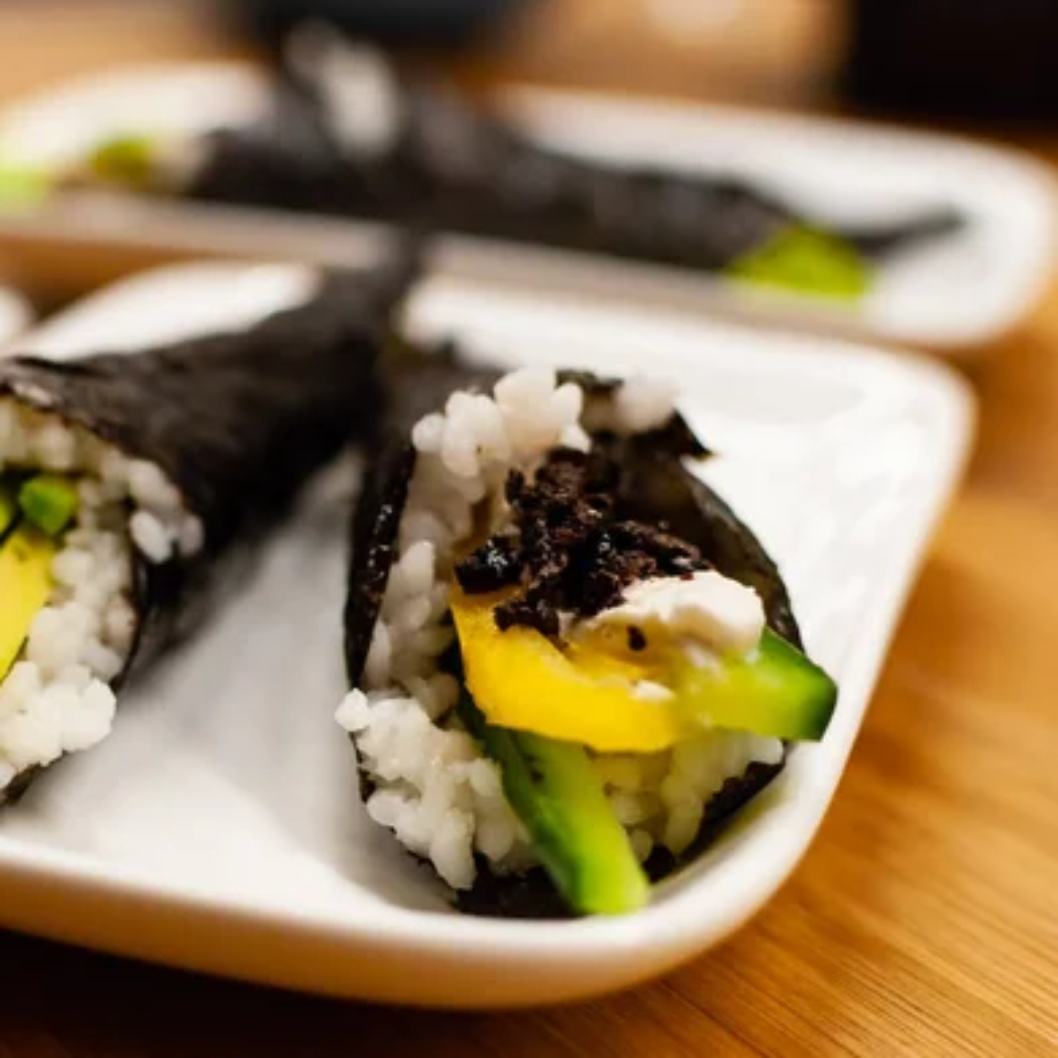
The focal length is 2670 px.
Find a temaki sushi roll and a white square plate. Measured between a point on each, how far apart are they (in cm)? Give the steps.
Temaki sushi roll: at (489, 176), depth ~ 50.8 cm
White square plate: at (263, 697), depth ~ 33.4 cm
Difference in the image plane ~ 9.8 cm
Depth difference = 50.8 - 33.4 = 17.4 cm
Distance = sqrt(difference in the image plane**2 + depth difference**2) = sqrt(9.8**2 + 17.4**2) = 20.0 cm
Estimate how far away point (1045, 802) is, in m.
0.333
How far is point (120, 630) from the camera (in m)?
0.322
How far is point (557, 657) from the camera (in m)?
0.286
